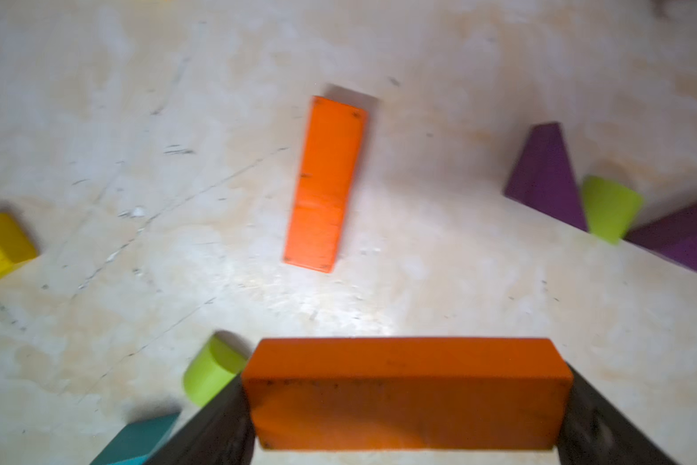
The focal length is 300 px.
Q1. Would the lime stub need a longer hook than the orange bar to pull it in to the camera?
A1. yes

Q2. If pixel rows were numbered from the bottom of the photo upward, which of the orange bar or the lime stub would sit on a lower-numbered row?
A2. the orange bar

Q3. After mirroring the image top-to-bottom, on which side of the gripper, right or left, would the lime stub sit?
A3. right

Q4. An arrow drawn on the photo from the orange bar to the lime stub points which way horizontally, right or left?
A4. right

Q5. Would a depth camera at this viewpoint give the orange bar a lesser depth reading than the lime stub?
A5. yes

